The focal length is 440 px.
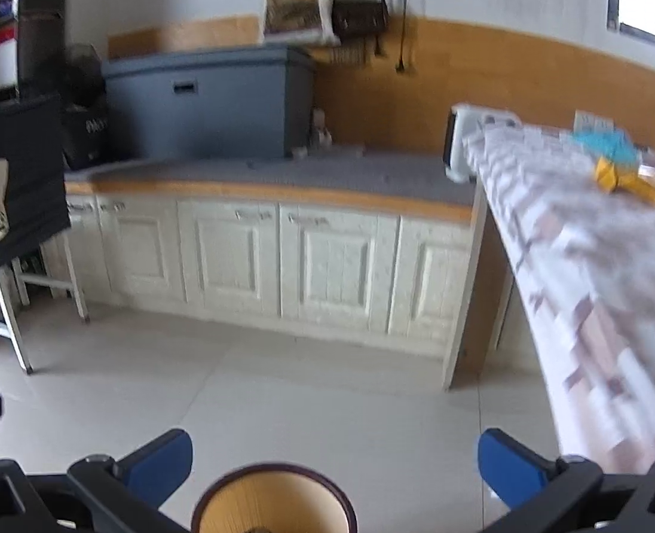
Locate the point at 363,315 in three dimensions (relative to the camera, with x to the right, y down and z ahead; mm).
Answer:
(109, 149, 1355)

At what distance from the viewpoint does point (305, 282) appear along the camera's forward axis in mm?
1352

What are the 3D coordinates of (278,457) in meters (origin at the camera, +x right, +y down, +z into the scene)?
(-0.119, 0.447, 0.979)

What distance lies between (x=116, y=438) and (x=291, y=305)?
0.669 meters

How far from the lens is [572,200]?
1.166ft

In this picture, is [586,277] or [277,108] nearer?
[586,277]

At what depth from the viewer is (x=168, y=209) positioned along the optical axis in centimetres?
135.4

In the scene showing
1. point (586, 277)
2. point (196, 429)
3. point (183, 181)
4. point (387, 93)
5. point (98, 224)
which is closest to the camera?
point (586, 277)

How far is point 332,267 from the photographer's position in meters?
1.313

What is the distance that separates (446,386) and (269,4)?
1455 millimetres

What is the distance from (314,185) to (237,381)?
0.589m

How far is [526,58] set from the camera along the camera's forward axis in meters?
1.417

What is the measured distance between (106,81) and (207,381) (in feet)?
3.789

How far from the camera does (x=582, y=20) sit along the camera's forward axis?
129.8 centimetres

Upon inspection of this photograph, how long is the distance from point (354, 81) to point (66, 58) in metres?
1.151

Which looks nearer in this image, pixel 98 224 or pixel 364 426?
pixel 364 426

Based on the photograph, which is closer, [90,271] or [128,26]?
[90,271]

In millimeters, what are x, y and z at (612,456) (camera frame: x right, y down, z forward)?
(103, 65, 125)

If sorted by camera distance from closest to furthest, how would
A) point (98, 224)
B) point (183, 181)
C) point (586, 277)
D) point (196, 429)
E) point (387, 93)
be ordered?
1. point (586, 277)
2. point (196, 429)
3. point (183, 181)
4. point (98, 224)
5. point (387, 93)

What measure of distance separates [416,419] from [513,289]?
1.508 ft

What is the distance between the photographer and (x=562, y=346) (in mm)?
217

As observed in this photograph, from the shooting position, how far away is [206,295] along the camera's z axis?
4.804 feet

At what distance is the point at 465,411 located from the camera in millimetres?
1129
